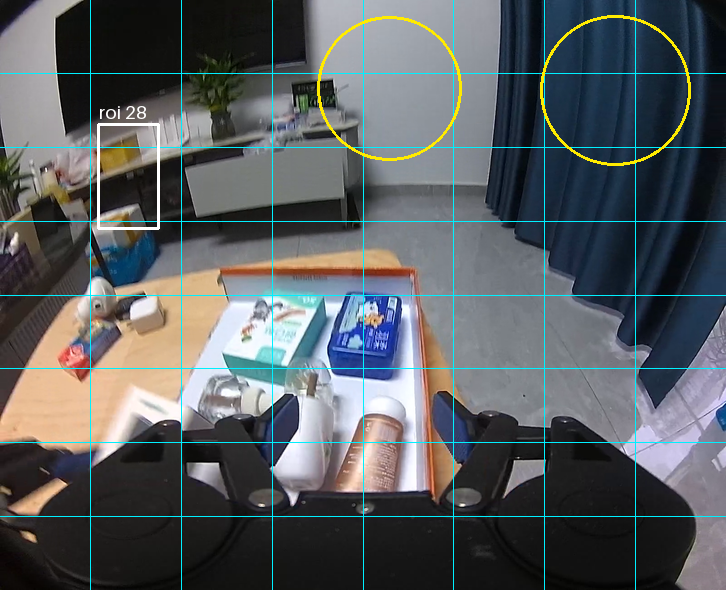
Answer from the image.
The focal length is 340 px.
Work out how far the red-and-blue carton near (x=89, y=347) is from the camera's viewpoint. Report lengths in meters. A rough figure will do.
0.32 metres

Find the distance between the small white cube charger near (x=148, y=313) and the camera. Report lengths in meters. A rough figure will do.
0.36 metres

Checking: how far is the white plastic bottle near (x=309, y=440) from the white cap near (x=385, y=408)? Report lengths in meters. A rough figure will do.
0.06 metres

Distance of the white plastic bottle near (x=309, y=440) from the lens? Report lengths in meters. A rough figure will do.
0.21 metres

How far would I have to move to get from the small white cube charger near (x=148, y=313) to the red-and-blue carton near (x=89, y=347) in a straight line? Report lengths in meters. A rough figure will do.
0.10 metres

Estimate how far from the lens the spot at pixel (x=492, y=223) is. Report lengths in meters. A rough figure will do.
1.50 metres

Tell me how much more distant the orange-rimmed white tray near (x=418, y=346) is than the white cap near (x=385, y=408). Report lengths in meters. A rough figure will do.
0.04 metres

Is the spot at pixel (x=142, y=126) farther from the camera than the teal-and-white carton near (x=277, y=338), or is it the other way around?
The spot at pixel (x=142, y=126)

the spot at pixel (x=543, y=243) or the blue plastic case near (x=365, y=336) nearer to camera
The blue plastic case near (x=365, y=336)

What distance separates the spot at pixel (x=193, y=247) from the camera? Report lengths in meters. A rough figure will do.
1.41 metres

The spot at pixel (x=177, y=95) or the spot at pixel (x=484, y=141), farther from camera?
The spot at pixel (x=484, y=141)

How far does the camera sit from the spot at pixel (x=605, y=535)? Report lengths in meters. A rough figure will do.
0.04 metres

